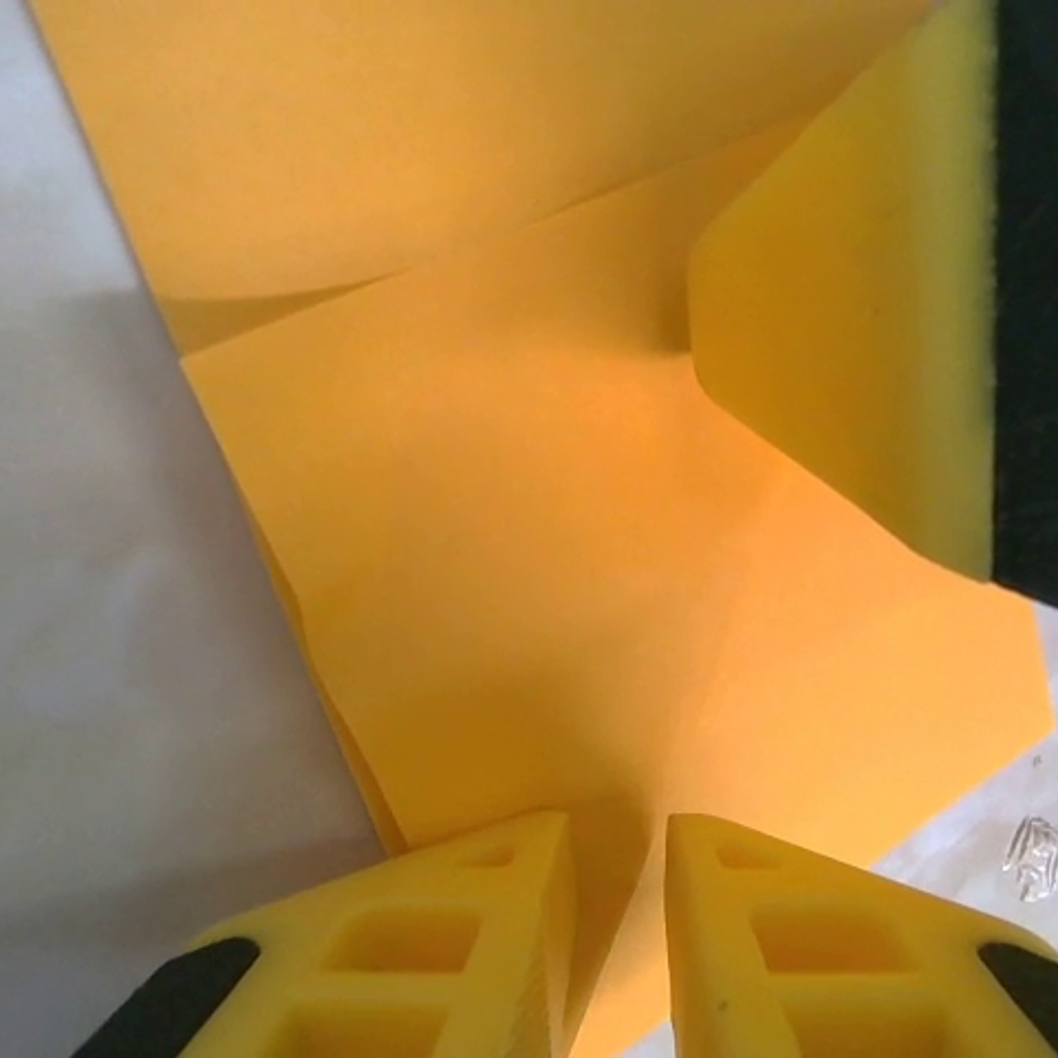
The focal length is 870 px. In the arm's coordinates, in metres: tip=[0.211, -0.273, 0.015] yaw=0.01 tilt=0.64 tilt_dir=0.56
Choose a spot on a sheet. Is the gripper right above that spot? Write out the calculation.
Sheet: at (583, 554)
Where the gripper would land: (600, 840)
Error right in the image ≈ -0.003 m
Error up in the image ≈ 0.032 m
Image right, in the arm's axes = (cos(yaw), sin(yaw)) = (cos(0.01), sin(0.01)) = (1.000, 0.010)
Image up, in the arm's axes = (-sin(yaw), cos(yaw)) = (-0.010, 1.000)
Move = error right × image right + error up × image up = -0.003 × (1.000, 0.010) + 0.032 × (-0.010, 1.000) = (-0.003, 0.032) m
Goal = tip + move = (0.211, -0.273) + (-0.003, 0.032) = (0.208, -0.241) m
Distance to move = √((-0.003)² + 0.032²) = 0.032 m
Lined up (within 0.02 m)? 0.032 ≥ 0.02, so no
